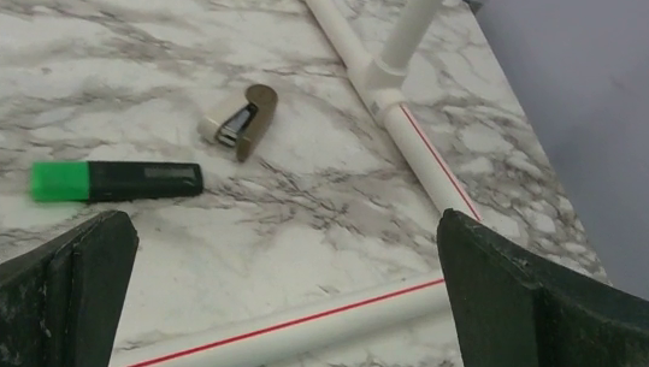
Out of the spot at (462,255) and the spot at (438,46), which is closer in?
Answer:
The spot at (462,255)
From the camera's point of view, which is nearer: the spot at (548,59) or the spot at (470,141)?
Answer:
The spot at (470,141)
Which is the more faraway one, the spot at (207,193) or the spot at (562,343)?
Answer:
The spot at (207,193)
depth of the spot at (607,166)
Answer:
0.498 m
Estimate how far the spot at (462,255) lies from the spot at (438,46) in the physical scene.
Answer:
0.504 m
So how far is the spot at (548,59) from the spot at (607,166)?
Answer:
0.154 m
